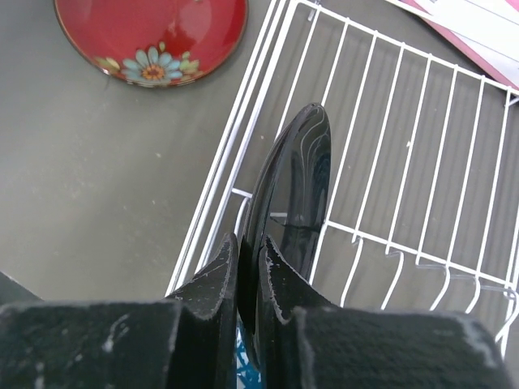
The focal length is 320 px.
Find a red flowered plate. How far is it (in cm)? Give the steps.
Position in the image: (144, 42)
Endpoints: (72, 43), (238, 43)
Span in pixels = 238 - 72 = 166 px
Physical span ≈ 13.3 cm
Depth = focal length × physical span / span in pixels = 320 × 13.3 / 166 = 25.6 cm
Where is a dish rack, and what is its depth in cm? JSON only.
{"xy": [420, 228], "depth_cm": 30.2}
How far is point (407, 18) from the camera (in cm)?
33.3
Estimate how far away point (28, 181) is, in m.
0.25
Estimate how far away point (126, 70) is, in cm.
26.1
